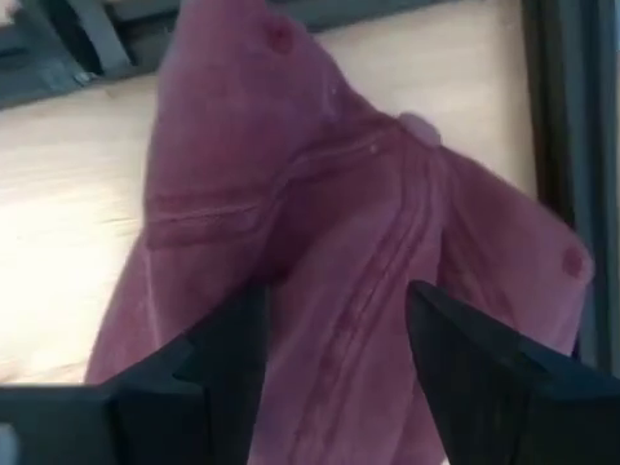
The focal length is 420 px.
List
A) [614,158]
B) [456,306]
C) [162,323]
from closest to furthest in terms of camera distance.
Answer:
[456,306] → [162,323] → [614,158]

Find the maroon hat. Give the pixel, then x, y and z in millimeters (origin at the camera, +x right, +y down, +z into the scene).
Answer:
[332,221], at (7, -4, 137)

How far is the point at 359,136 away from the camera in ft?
0.469

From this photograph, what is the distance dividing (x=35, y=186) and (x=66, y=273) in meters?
0.035

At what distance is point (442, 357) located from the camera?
0.287 feet

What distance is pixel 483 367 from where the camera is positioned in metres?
0.072

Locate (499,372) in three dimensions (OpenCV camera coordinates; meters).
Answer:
(0.030, 0.022, 0.067)

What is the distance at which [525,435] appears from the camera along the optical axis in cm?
6.2

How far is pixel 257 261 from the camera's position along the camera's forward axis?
0.407 feet

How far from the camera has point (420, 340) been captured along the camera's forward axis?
0.100m

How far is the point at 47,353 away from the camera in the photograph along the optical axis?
17.1 centimetres

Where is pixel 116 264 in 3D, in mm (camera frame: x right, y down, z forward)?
(-76, 12, 165)

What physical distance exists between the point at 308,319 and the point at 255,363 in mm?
45

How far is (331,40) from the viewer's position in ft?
0.497

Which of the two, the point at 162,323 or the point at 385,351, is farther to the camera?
the point at 385,351

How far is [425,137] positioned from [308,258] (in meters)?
0.064

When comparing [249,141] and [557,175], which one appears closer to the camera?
[249,141]

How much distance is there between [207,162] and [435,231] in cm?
8.2
